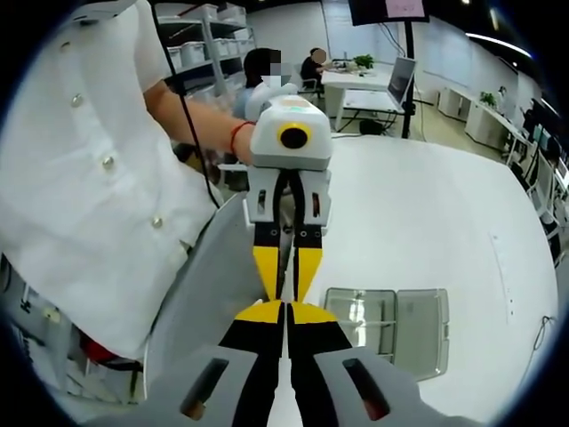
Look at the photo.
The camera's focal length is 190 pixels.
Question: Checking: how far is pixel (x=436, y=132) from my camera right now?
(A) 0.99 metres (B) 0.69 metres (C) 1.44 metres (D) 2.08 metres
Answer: D

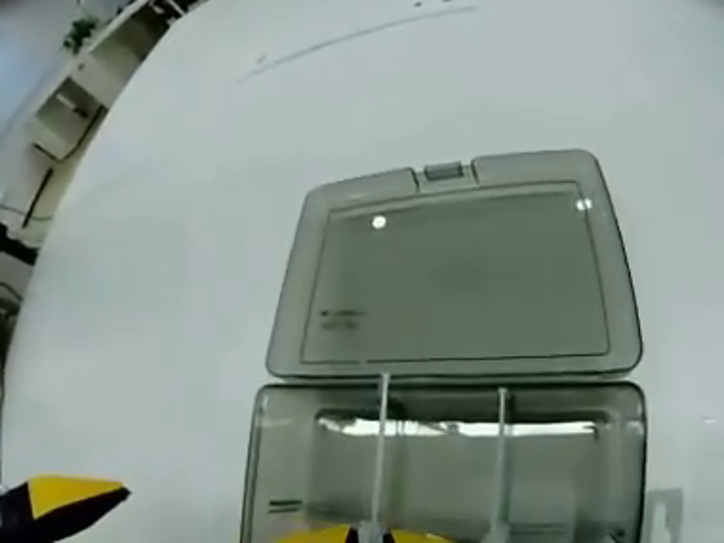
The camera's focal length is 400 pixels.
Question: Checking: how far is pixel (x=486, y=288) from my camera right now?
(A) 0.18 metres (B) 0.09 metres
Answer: A

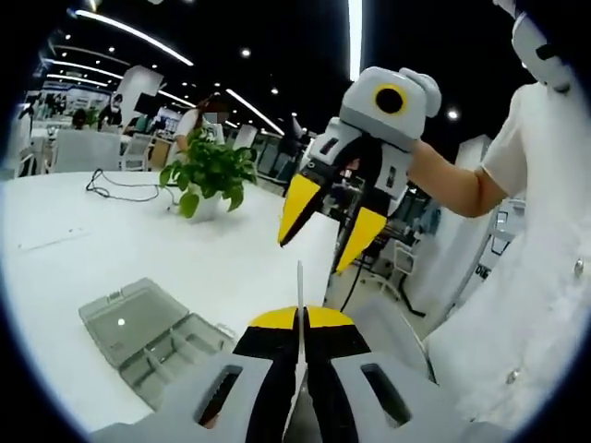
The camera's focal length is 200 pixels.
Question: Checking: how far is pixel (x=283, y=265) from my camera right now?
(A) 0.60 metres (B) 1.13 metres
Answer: A

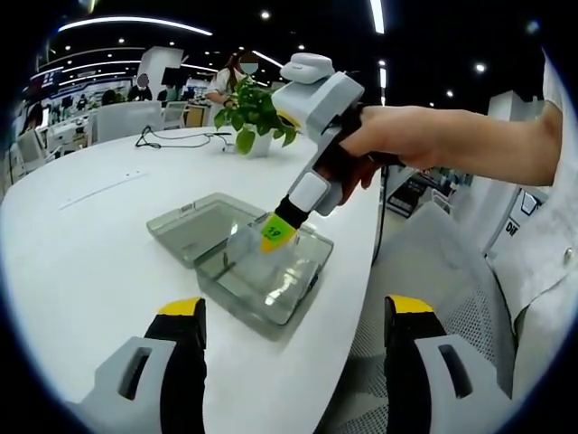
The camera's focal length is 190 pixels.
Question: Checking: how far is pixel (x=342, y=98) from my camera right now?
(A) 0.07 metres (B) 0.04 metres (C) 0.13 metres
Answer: C

